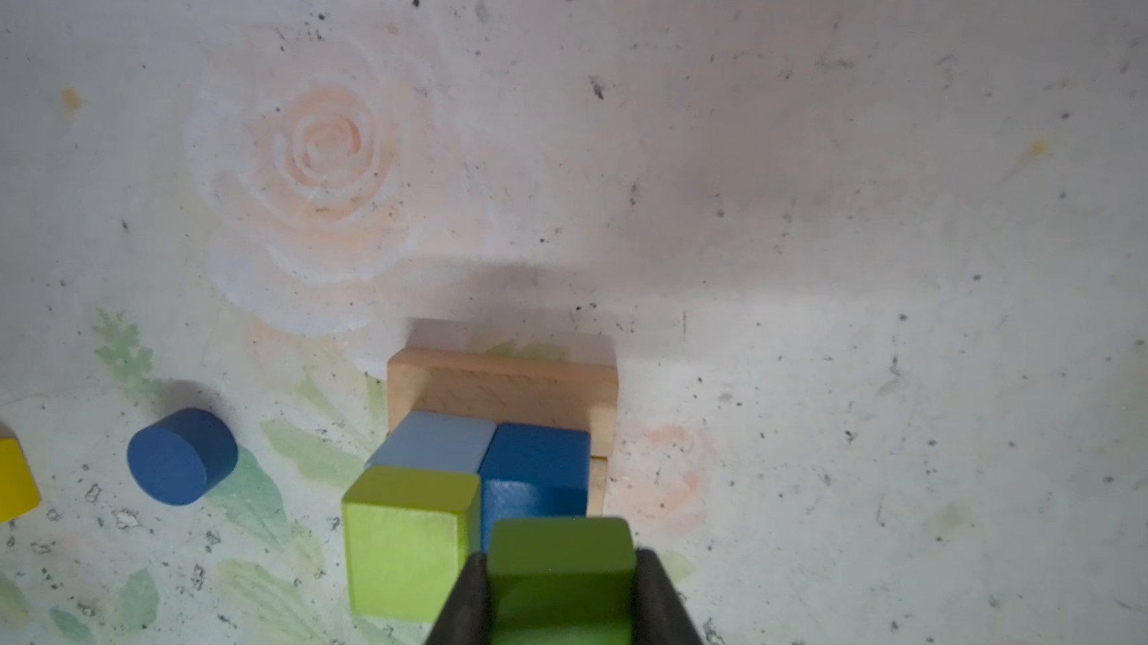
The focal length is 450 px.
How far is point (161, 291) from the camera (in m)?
0.161
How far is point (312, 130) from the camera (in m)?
0.143
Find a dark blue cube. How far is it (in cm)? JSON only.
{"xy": [536, 462], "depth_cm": 12.7}
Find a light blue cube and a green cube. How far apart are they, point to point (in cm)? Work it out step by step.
Light blue cube: pixel (442, 442), depth ≈ 13.1 cm
Green cube: pixel (411, 512), depth ≈ 10.4 cm
Gap across the image ≈ 0.8 cm
Depth gap = 13.1 - 10.4 = 2.7 cm
Straight-line distance = √(gap across the image² + depth gap²) = √(0.8² + 2.7²) = 2.8 cm
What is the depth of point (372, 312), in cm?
15.7
